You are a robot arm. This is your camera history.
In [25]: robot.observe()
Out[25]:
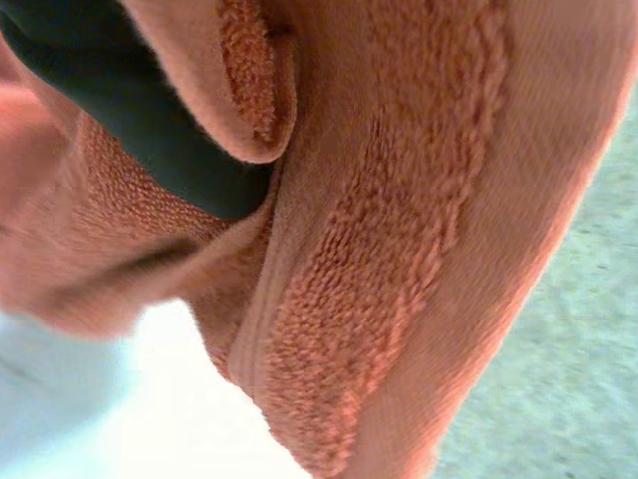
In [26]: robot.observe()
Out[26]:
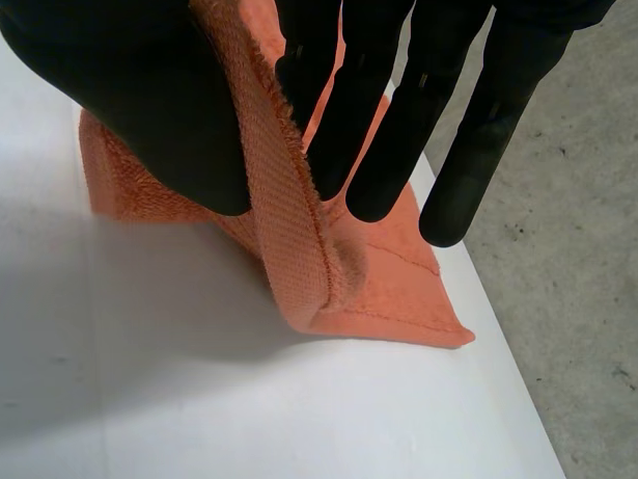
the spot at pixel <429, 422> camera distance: 27 cm
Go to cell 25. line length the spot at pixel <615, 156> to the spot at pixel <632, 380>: 29 cm
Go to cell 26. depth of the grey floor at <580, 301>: 51 cm
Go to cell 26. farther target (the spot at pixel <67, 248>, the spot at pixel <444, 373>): The spot at pixel <444, 373>
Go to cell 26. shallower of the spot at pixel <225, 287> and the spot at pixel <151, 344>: The spot at pixel <151, 344>
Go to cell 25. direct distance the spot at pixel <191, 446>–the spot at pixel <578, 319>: 51 cm
